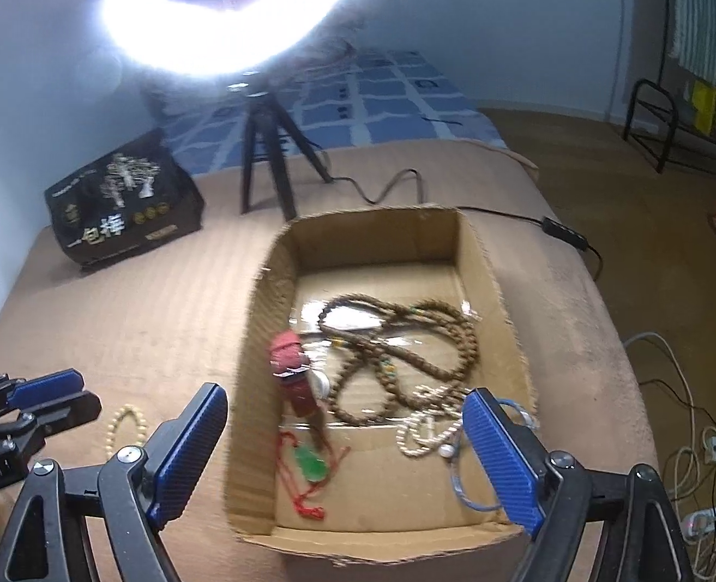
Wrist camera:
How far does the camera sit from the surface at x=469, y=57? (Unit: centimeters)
125.4 cm

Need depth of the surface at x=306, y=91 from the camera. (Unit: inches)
33.1 in

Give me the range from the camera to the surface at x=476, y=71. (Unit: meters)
1.310 m

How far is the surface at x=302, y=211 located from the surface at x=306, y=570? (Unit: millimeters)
391 mm

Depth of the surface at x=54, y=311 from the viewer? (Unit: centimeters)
36.2 cm

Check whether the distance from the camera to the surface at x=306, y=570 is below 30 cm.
Yes

